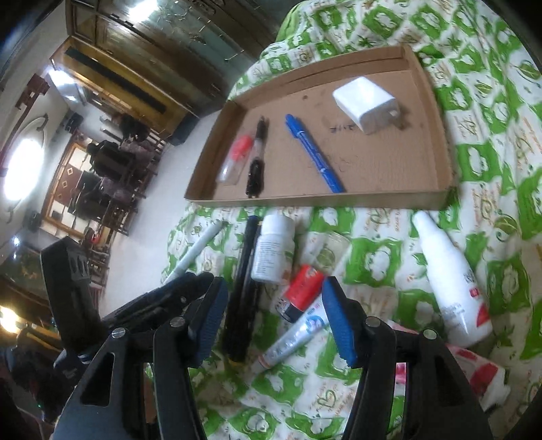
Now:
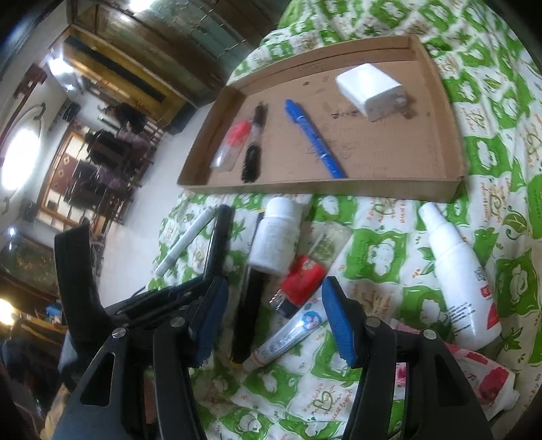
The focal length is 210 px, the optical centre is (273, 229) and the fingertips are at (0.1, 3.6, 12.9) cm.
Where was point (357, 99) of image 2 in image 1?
[353, 113]
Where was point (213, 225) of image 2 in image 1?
[221, 237]
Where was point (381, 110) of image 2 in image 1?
[376, 123]
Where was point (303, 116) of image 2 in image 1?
[303, 131]
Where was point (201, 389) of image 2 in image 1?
[210, 392]
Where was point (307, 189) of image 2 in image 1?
[307, 202]
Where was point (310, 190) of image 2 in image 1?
[310, 203]
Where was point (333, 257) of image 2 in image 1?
[334, 265]
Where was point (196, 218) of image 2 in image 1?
[204, 230]
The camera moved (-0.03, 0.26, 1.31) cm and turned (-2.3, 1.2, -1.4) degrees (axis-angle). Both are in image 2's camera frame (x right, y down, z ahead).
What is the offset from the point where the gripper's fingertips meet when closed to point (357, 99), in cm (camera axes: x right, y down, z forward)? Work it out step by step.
In image 1: (353, 113)
Lens distortion: too large to triangulate
Estimated depth ≈ 14.3 cm
Right of the camera ≈ 7.2 cm
Down from the camera ≈ -11.2 cm
Offset = (right, down, depth) - fingertips = (7.2, -11.2, 14.3) - (0.1, 3.6, 12.9) = (7.1, -14.8, 1.4) cm
Between the fingers? no
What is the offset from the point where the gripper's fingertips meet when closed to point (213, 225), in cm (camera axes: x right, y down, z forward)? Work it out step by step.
In image 1: (221, 237)
Lens distortion: small
Corrected for the turn = (221, 237) rotated by (2.3, -1.2, 1.4) degrees = (216, 227)
Parallax in x = 216 - 213 = 3 px, too small to triangulate
Estimated depth ≈ 21.5 cm
Right of the camera = (x - centre x) · depth / focal length = (213 - 273) · 21.5 / 210 = -6.1 cm
Down from the camera = (y - centre y) · depth / focal length = (225 - 229) · 21.5 / 210 = -0.4 cm
Offset = (right, down, depth) - fingertips = (-6.1, -0.4, 21.5) - (0.1, 3.6, 12.9) = (-6.2, -4.0, 8.6) cm
Between the fingers? no
